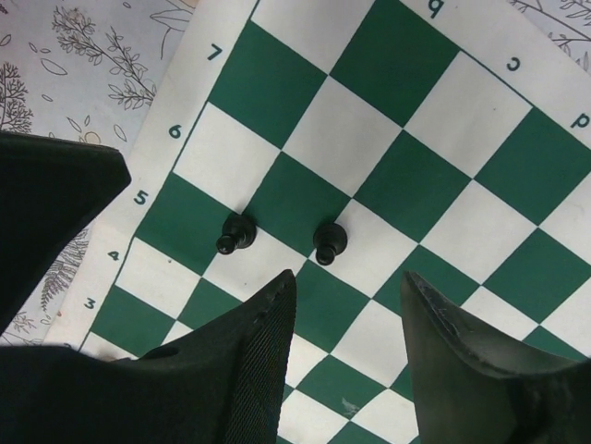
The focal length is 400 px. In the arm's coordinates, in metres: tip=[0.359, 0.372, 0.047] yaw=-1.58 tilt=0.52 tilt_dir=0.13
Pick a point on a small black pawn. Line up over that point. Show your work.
Small black pawn: pixel (239, 231)
Going straight down, the gripper lands at: (356, 237)
Error right in the image ~ -0.051 m
Error up in the image ~ 0.005 m
Image right, in the arm's axes = (cos(yaw), sin(yaw)) = (cos(-1.58), sin(-1.58)) = (-0.009, -1.000)
Image up, in the arm's axes = (-sin(yaw), cos(yaw)) = (1.000, -0.009)
Move = error right * image right + error up * image up = -0.051 * (-0.009, -1.000) + 0.005 * (1.000, -0.009) = (0.005, 0.051) m
Target = tip + move = (0.359, 0.372) + (0.005, 0.051) = (0.364, 0.423) m
Length of the move = sqrt(0.005**2 + 0.051**2) = 0.051 m
Lined up already (within 0.02 m)? 0.051 >= 0.02, so no
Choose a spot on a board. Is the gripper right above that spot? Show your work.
Board: pixel (394, 117)
Going straight down, the gripper lands at: (356, 237)
Error right in the image ~ 0.017 m
Error up in the image ~ 0.053 m
Image right, in the arm's axes = (cos(yaw), sin(yaw)) = (cos(-1.58), sin(-1.58)) = (-0.009, -1.000)
Image up, in the arm's axes = (-sin(yaw), cos(yaw)) = (1.000, -0.009)
Move = error right * image right + error up * image up = 0.017 * (-0.009, -1.000) + 0.053 * (1.000, -0.009) = (0.053, -0.017) m
Target = tip + move = (0.359, 0.372) + (0.053, -0.017) = (0.412, 0.355) m
Length of the move = sqrt(0.053**2 + (-0.017)**2) = 0.056 m
Lined up (within 0.02 m)? 0.056 >= 0.02, so no
